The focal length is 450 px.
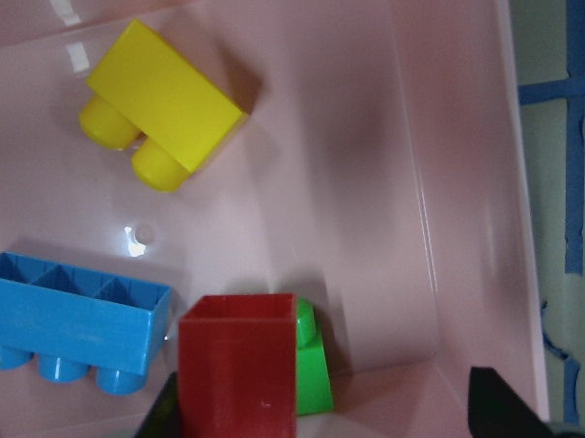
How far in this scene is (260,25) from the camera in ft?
0.74

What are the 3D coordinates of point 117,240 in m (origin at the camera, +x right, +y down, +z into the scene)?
(-0.097, 0.012, 0.250)

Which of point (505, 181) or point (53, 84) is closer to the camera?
point (505, 181)

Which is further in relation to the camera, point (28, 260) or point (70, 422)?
point (70, 422)

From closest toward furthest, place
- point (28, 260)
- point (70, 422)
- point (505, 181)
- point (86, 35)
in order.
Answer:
1. point (505, 181)
2. point (86, 35)
3. point (28, 260)
4. point (70, 422)

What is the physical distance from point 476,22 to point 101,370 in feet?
0.77

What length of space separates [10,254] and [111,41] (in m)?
0.13

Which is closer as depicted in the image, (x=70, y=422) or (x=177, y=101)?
(x=177, y=101)

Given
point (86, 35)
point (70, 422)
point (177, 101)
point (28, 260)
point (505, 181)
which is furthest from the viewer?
point (70, 422)

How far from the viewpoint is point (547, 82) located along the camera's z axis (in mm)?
232

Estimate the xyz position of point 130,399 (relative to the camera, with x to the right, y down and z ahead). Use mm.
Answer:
(-97, 108, 269)

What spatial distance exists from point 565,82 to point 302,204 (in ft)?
0.50

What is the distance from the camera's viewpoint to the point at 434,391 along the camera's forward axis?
9.60 inches

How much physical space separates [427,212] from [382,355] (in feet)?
0.29

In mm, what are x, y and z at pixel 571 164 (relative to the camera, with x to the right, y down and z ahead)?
(152, -30, 241)

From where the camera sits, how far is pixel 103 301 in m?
0.22

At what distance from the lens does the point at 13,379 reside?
26.8 cm

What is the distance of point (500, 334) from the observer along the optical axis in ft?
0.59

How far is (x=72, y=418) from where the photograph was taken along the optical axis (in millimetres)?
273

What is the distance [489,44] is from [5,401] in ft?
1.04

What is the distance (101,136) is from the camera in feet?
0.71

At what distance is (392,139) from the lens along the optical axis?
0.24 metres

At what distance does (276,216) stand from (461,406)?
138mm
